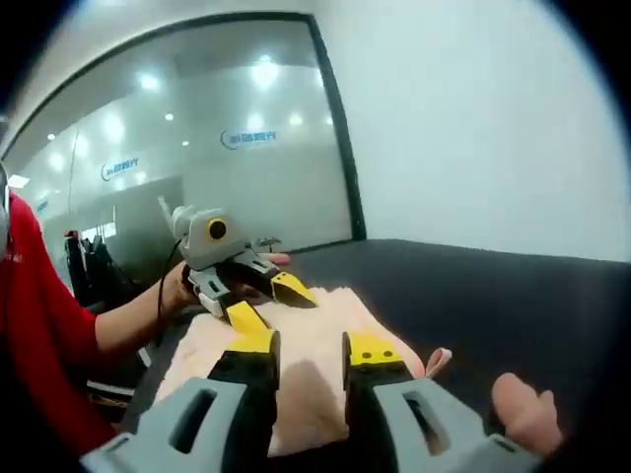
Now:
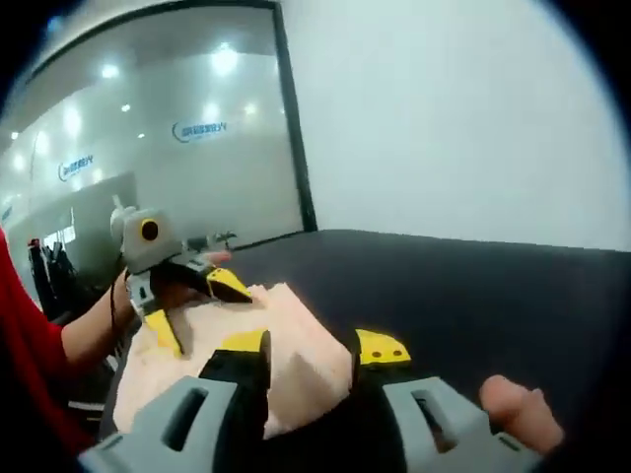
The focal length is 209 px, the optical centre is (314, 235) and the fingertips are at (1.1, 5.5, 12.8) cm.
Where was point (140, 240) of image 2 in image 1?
[206, 238]
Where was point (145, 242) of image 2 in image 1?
[211, 240]
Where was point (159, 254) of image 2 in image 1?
[224, 253]
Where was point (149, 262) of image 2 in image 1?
[212, 259]
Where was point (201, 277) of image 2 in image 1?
[266, 278]
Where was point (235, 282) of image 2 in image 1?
[297, 284]
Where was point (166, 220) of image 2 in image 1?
[233, 220]
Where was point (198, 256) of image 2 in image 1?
[259, 258]
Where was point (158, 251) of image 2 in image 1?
[223, 250]
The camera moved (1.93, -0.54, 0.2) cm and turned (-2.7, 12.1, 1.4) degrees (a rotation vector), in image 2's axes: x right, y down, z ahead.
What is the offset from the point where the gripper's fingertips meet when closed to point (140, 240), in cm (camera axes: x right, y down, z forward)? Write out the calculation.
Match in image 1: (206, 238)
Lens distortion: too large to triangulate
Depth by eye ~ 17.7 cm
Right of the camera ~ -19.9 cm
Down from the camera ~ 0.6 cm
Offset = (right, down, depth) - fingertips = (-19.9, 0.6, 17.7) - (1.1, 5.5, 12.8) = (-21.0, -4.9, 4.9) cm
If I closed now, would that point be between the fingertips? no
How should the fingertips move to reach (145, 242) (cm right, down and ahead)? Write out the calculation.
Match in image 1: (211, 240)
Lens distortion: too large to triangulate
Depth by eye ~ 18.2 cm
Right of the camera ~ -19.4 cm
Down from the camera ~ 0.8 cm
Offset = (right, down, depth) - fingertips = (-19.4, 0.8, 18.2) - (1.1, 5.5, 12.8) = (-20.5, -4.7, 5.4) cm
If I closed now, would that point be between the fingertips? no
